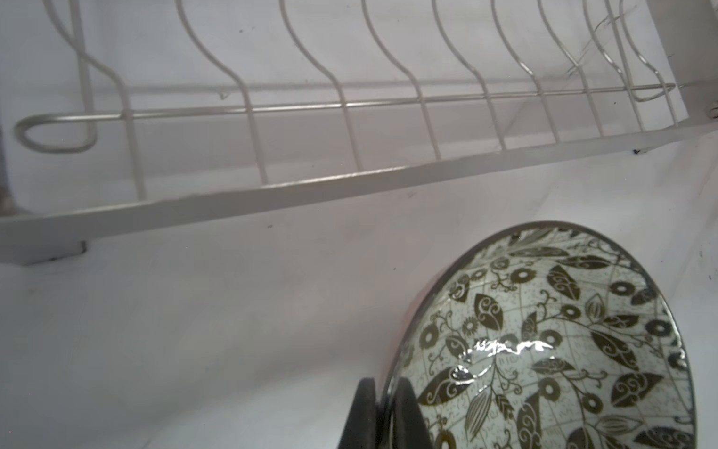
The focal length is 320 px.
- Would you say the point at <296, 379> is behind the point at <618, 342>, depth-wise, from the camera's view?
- yes
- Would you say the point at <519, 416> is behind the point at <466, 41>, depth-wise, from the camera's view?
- no
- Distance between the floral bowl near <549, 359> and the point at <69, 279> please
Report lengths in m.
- 0.199 meters
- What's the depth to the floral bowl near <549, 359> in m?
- 0.133 meters
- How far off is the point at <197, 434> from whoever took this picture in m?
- 0.138 meters
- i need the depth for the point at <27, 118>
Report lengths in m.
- 0.136 meters
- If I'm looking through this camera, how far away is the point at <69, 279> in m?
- 0.135 meters
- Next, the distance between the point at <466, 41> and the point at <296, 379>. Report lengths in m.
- 0.202 meters
